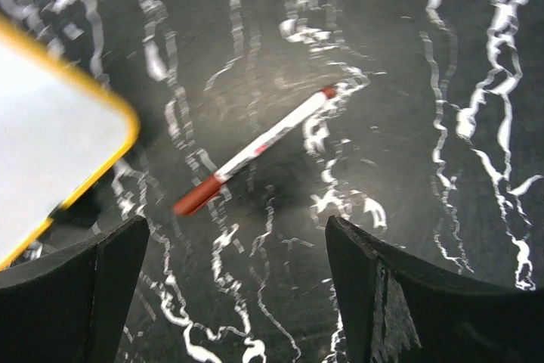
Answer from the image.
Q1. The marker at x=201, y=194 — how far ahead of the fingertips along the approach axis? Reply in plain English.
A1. Projected onto the approach axis, the distance from the fingertips to the marker at x=201, y=194 comes to 6.7 centimeters.

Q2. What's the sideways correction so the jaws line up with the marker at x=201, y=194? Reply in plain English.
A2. The left-right offset of the marker at x=201, y=194 with respect to the end effector is 2.9 centimeters left.

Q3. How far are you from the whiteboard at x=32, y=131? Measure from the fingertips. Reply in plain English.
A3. Right now, the whiteboard at x=32, y=131 is 12.5 centimeters from the gripper tips.

